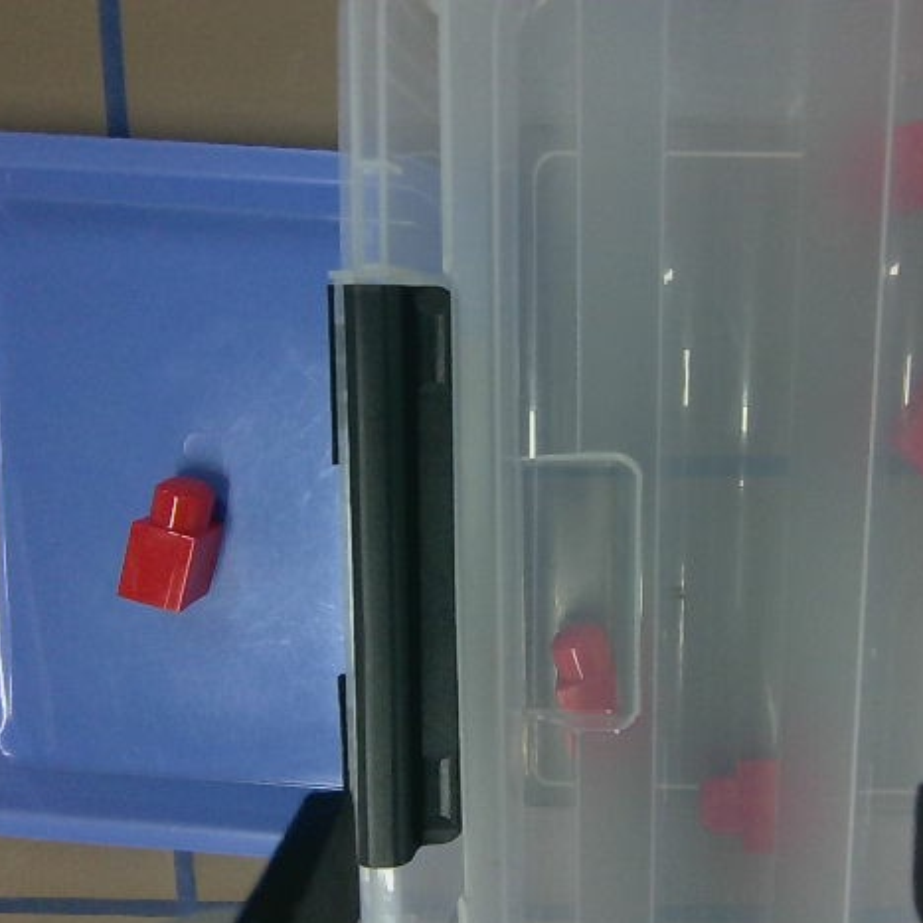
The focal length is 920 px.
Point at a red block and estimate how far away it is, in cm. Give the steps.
Location: (172, 544)
Edge pixels: (159, 608), (188, 479)
Apparent size = sqrt((188 - 159)^2 + (608 - 479)^2) = 132 px
Real size ≈ 6.1 cm
Distance = focal length * real size / apparent size = 920 * 6.1 / 132 = 42.5 cm
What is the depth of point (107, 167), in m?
0.39
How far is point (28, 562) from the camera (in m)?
0.45
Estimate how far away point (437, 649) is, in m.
0.28
